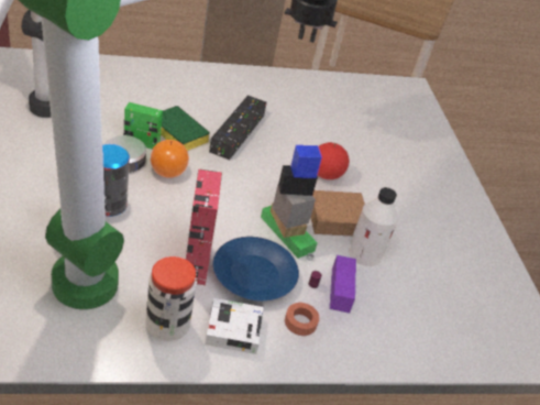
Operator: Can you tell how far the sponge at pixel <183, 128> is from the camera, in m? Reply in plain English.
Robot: The sponge at pixel <183, 128> sits 1.45 meters from the camera.
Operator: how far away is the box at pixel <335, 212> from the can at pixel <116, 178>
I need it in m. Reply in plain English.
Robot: The 3D distance between the can at pixel <116, 178> and the box at pixel <335, 212> comes to 0.41 meters.
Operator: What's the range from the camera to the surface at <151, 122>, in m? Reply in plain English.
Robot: Relative to the camera, the surface at <151, 122> sits at a depth of 1.38 meters.
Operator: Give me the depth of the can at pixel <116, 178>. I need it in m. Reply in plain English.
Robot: From the lens, the can at pixel <116, 178> is about 1.20 meters away.
